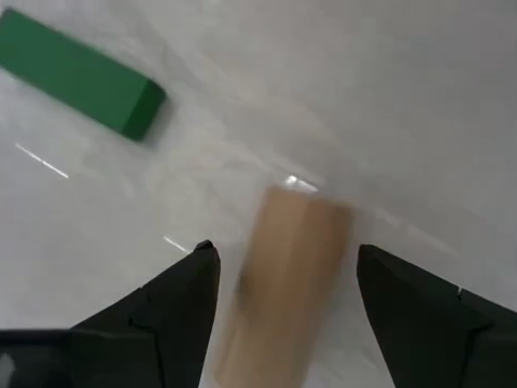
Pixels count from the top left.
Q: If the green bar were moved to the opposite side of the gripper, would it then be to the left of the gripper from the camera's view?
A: no
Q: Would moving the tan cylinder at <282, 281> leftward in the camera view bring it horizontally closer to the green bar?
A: yes
